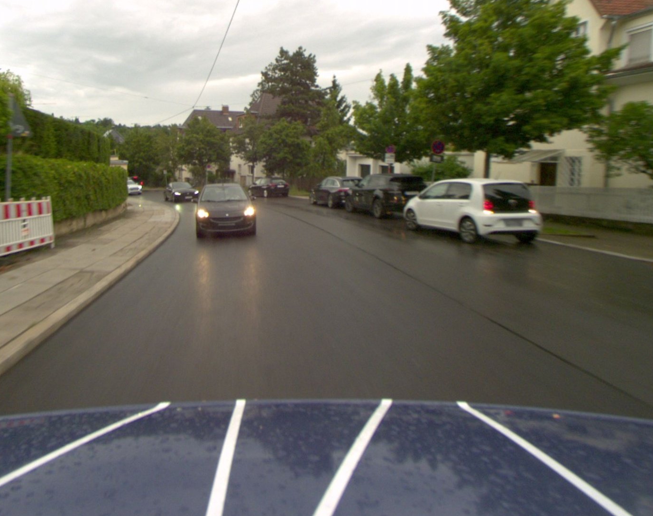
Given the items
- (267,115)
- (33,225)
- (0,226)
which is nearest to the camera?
(0,226)

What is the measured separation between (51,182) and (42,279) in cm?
366

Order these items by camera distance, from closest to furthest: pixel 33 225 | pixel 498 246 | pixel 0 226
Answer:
1. pixel 0 226
2. pixel 33 225
3. pixel 498 246

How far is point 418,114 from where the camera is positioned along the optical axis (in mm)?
16451

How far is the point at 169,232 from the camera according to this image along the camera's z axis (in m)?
12.8

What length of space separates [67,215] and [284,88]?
35443 mm

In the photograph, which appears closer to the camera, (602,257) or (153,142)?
(602,257)

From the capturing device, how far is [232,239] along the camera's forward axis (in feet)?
38.0

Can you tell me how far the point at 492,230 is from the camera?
1023cm

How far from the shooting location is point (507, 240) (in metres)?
10.4

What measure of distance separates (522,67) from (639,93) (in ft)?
22.8

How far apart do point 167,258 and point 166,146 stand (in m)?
46.1

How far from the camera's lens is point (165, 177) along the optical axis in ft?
198

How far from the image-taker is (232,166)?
184ft

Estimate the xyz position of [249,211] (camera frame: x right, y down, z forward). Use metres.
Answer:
(-2.31, -1.36, 12.45)

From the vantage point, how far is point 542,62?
1171cm

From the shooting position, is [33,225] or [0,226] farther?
[33,225]

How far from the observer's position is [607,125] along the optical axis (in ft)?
47.2

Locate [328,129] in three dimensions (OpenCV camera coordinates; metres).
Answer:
(0.04, -12.00, 39.91)

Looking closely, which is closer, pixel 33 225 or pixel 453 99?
pixel 33 225

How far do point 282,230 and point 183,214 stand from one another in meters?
8.75

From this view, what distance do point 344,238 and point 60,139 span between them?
8.65 metres

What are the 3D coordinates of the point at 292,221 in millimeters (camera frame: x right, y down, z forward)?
(-1322, -1333, 15715)
